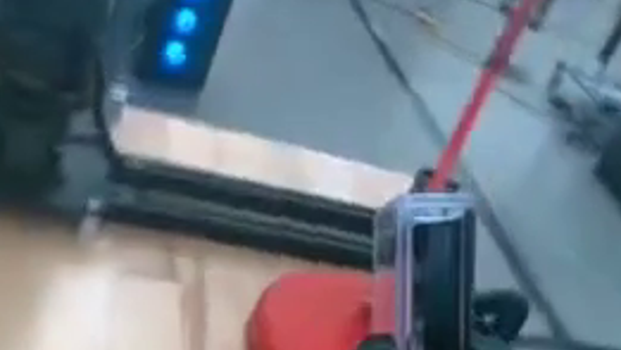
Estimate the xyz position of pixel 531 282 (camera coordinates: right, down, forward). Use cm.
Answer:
(76.2, 36.8, 258.0)

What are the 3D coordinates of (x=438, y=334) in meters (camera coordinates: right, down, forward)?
(0.017, 0.021, 0.097)

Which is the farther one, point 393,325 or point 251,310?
point 251,310

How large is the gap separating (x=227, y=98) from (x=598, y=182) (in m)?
1.89

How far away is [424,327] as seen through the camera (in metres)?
0.10

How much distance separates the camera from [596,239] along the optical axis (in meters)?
3.10

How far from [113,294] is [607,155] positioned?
11.360 feet

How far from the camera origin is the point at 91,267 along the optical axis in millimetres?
551

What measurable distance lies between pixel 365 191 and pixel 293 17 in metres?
3.21

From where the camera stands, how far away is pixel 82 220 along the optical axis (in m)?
0.58

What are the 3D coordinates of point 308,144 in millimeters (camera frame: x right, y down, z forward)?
(-2, -104, 2800)

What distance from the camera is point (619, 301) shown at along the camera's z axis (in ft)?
8.90

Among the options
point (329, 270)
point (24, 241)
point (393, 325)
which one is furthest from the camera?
point (329, 270)

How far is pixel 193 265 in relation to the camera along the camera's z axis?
23.44 inches

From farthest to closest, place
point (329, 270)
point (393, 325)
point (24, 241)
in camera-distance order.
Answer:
point (329, 270)
point (24, 241)
point (393, 325)

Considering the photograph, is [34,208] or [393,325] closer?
[393,325]

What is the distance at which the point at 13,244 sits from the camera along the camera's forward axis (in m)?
0.54

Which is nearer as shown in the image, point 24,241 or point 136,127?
point 24,241

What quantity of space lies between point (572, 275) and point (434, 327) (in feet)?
9.31

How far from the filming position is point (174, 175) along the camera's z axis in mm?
654

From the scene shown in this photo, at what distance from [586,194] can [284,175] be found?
3.00 meters

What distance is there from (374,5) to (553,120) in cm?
123.6

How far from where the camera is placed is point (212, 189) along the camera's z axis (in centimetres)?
66.2
